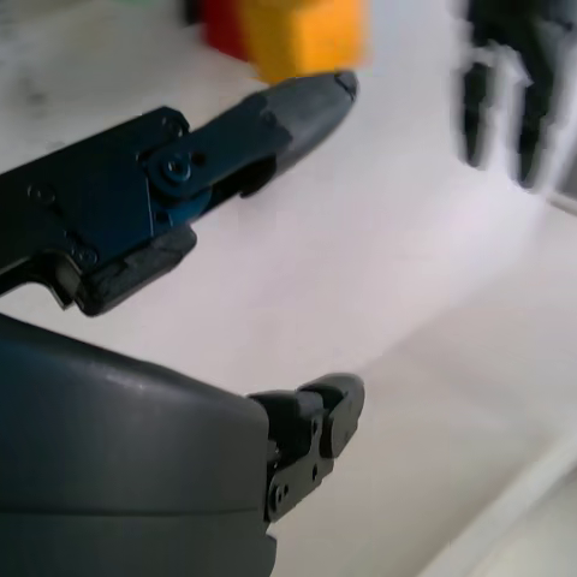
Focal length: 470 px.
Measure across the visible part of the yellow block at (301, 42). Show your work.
True size ≈ 7.0 cm
Edges: (247, 42), (364, 42)
Size in pixels = 364 - 247 = 117 px
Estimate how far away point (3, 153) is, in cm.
28.5
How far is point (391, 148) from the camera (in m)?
0.50
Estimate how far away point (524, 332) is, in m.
0.81
